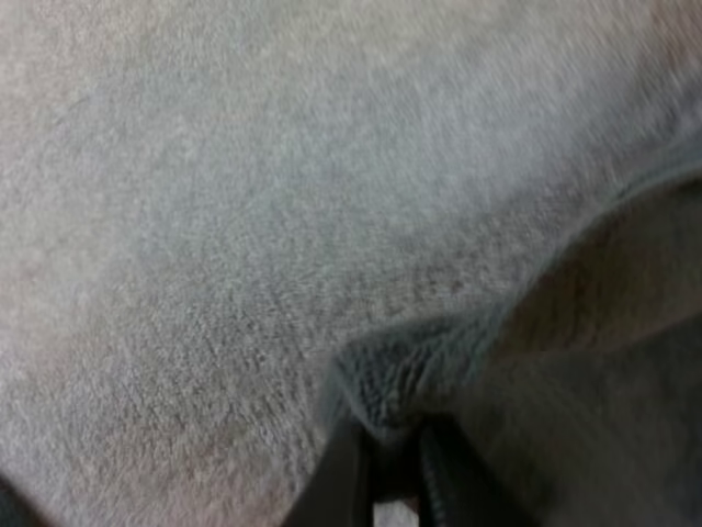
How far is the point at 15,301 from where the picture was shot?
27.8cm

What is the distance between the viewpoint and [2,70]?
30.0cm

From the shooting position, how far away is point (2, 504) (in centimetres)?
26.8

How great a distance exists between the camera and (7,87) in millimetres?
298

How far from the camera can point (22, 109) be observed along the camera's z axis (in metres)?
0.294

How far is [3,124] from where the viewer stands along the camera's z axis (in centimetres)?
29.3
